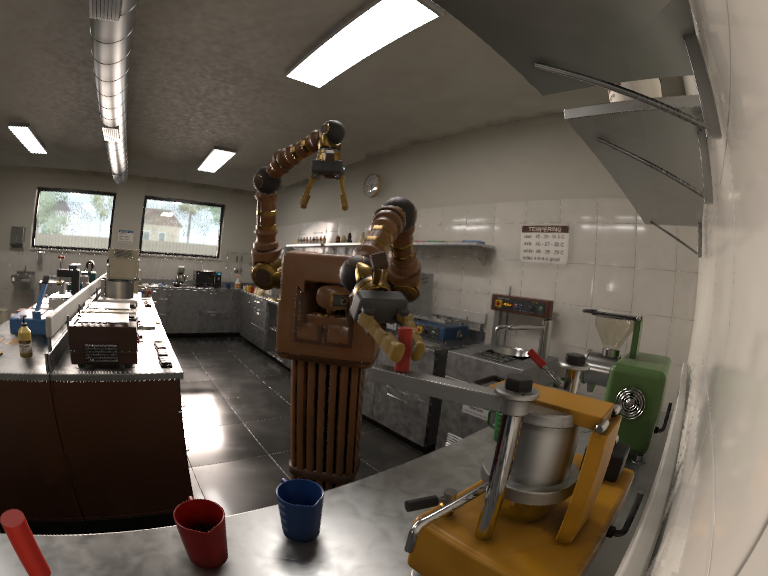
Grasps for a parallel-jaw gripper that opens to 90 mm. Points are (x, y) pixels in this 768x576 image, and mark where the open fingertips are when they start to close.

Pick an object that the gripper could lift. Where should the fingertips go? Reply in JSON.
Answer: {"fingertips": [[180, 543], [231, 535]]}

